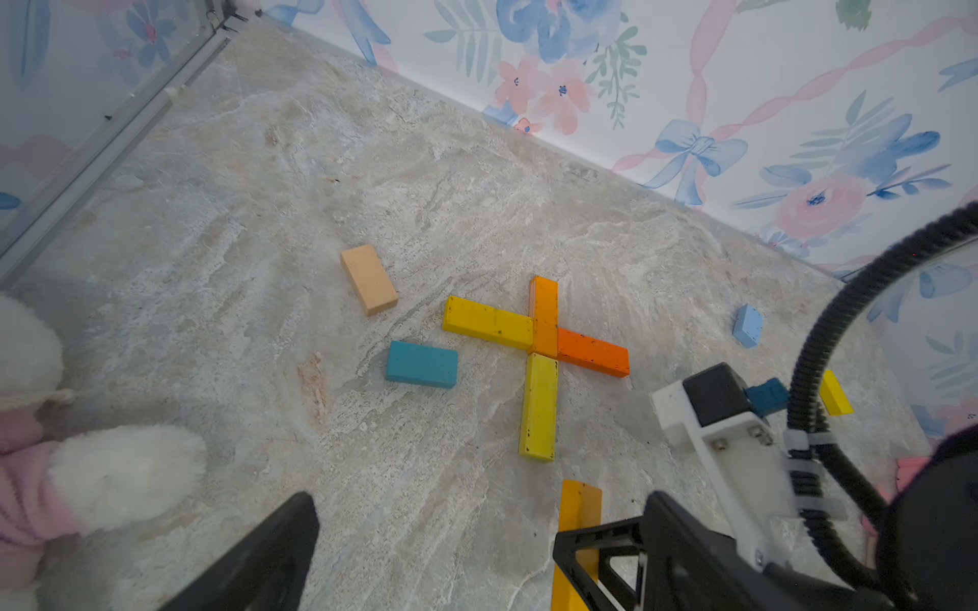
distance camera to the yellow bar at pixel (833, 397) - 479 mm
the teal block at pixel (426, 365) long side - 58 mm
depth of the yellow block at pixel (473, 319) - 324 mm
